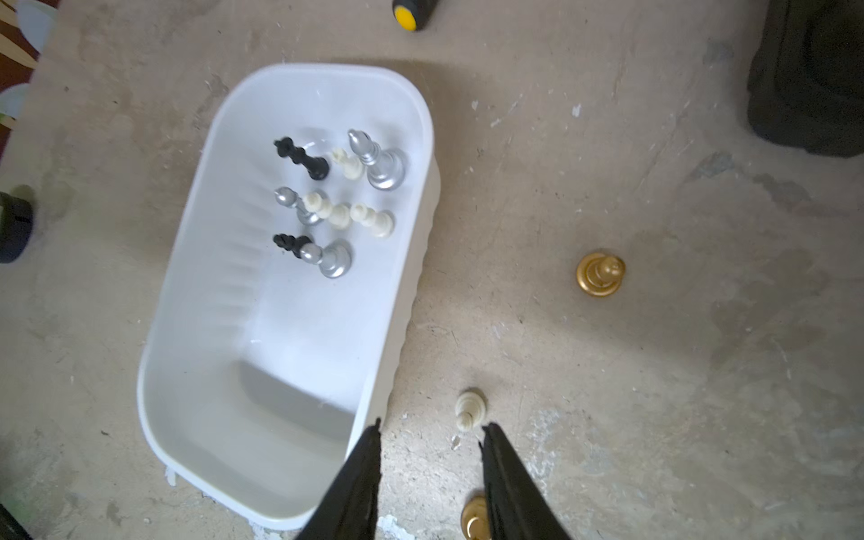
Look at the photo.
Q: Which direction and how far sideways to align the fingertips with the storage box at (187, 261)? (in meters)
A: 0.169 to the left
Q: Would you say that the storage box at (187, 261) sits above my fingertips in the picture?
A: yes
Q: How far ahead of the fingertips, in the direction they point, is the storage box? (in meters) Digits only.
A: 0.124
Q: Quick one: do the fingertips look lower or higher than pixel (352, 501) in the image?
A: higher
